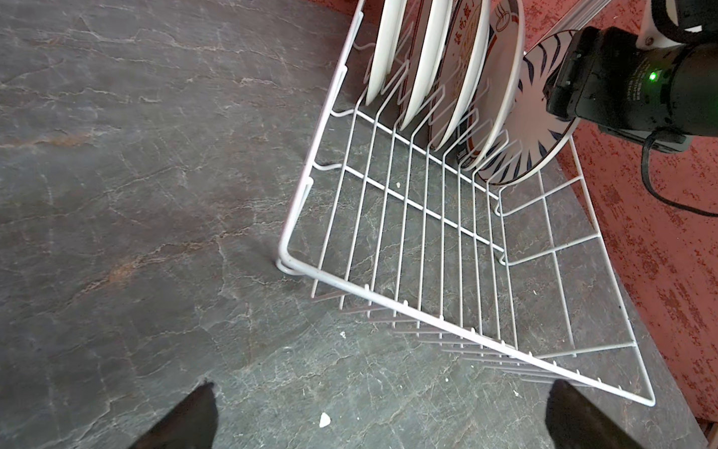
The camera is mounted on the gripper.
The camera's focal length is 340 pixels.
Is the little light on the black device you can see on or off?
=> The light is on.
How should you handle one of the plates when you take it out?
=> Grip its rim gently and lift.
What's the distance to the dark stone floor at (85, 170) from the camera position? Reply in plain English.
=> Maybe 24.9 cm.
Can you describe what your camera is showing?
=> A white wire dish rack holding several plates at one end sits on a grey, marble-patterned surface, with a black device with a green light at the upper right.
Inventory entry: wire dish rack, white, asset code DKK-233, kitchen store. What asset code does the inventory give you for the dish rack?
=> DKK-233
